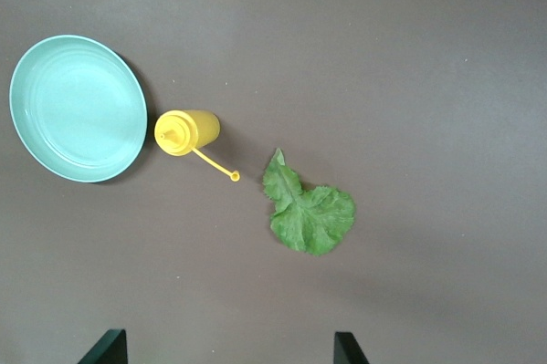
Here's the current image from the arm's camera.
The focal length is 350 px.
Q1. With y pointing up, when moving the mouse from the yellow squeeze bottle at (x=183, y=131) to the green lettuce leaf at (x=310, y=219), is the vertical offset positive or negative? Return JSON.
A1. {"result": "negative"}

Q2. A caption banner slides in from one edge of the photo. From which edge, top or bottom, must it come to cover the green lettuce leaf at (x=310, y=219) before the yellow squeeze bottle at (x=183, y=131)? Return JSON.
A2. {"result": "bottom"}

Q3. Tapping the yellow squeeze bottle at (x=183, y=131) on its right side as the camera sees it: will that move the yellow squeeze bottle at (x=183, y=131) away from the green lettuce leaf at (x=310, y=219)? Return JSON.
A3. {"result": "yes"}

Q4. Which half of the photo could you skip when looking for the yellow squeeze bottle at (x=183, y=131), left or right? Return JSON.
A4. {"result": "right"}

